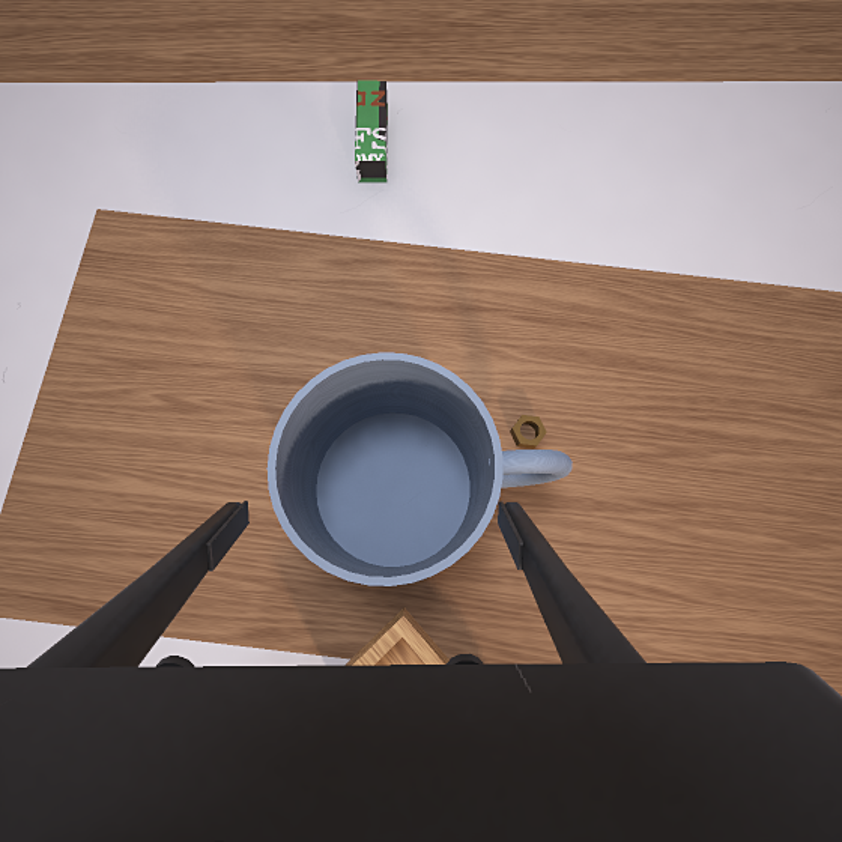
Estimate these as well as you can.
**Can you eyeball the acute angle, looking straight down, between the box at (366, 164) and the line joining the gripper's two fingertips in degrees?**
90

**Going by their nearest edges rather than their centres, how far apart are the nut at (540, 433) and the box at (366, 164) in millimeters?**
170

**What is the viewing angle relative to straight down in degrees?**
14

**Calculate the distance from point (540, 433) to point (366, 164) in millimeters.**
189

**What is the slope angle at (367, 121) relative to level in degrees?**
0

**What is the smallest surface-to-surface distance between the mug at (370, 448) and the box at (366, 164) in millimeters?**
147

